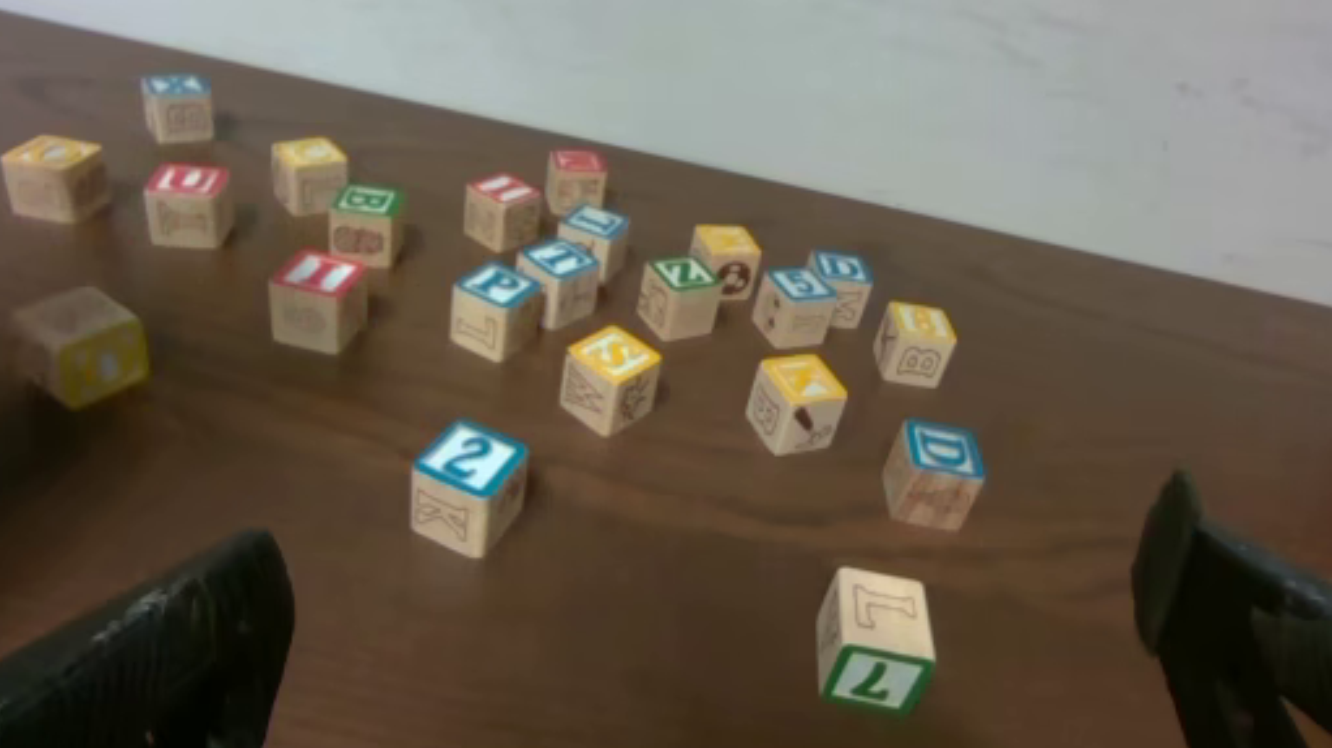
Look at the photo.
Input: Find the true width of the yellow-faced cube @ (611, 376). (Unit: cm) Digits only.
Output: 4.4
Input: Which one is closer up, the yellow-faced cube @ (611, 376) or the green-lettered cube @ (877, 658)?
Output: green-lettered cube
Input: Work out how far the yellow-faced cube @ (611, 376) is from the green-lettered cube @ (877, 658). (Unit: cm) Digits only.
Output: 14.6
